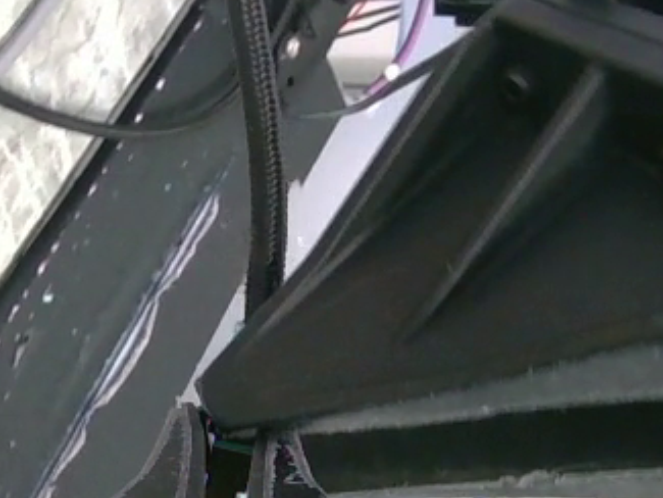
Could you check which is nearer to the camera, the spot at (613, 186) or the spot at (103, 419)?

spot at (613, 186)

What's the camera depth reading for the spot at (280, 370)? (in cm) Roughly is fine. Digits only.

13

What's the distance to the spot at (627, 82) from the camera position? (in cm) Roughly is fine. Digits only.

11

